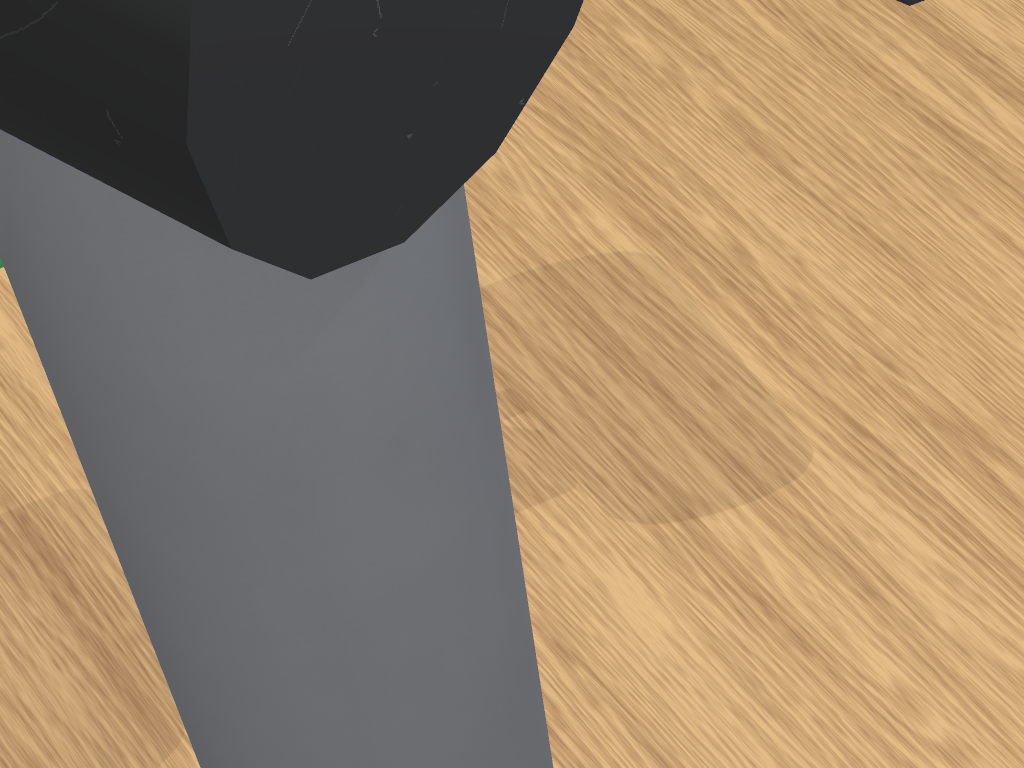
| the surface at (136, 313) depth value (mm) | 394 |
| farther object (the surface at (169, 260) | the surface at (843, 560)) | surface at (843, 560) |
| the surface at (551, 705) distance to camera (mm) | 1010 |
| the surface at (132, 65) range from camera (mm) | 308 |
